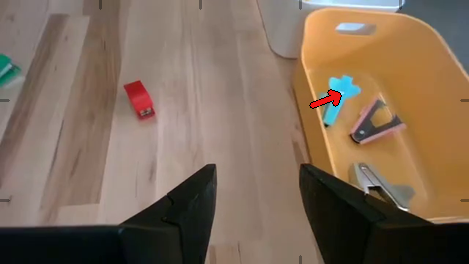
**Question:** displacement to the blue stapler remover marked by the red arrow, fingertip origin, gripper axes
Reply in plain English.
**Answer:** The blue stapler remover marked by the red arrow is 3.5in to the right, 0.2in up and 5.5in forward.

